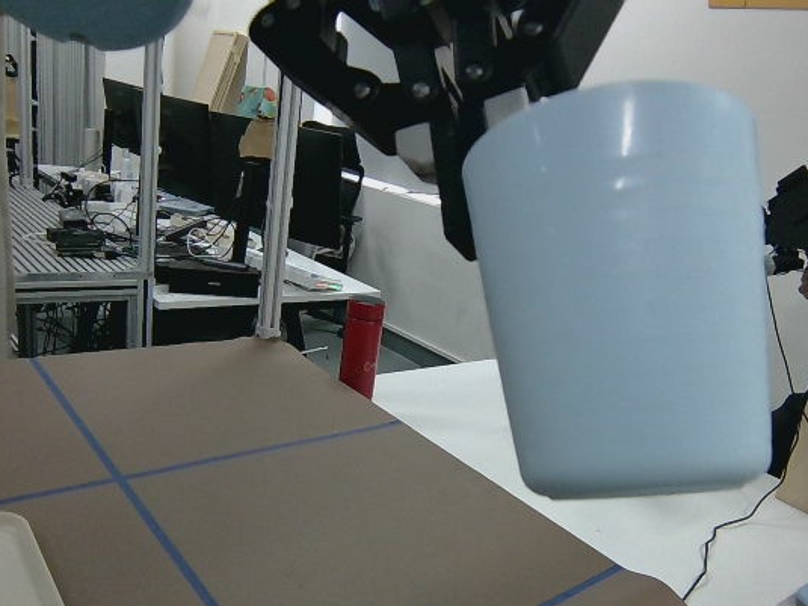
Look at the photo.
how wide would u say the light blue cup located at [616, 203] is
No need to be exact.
Maybe 7 cm.

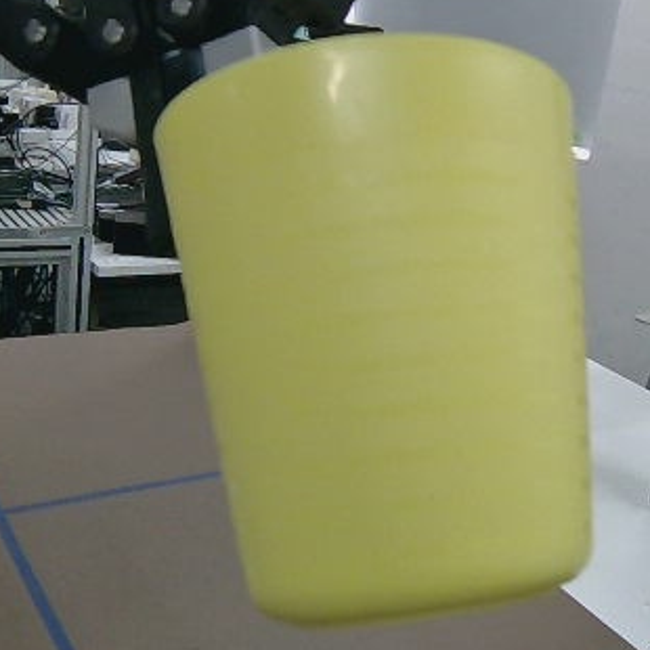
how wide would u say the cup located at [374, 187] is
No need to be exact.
Maybe 7 cm.

